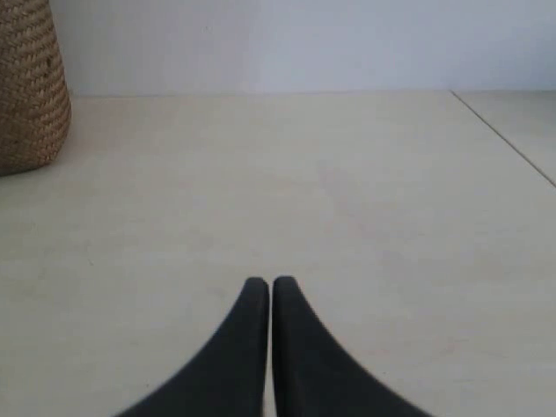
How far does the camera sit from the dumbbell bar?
not in this picture

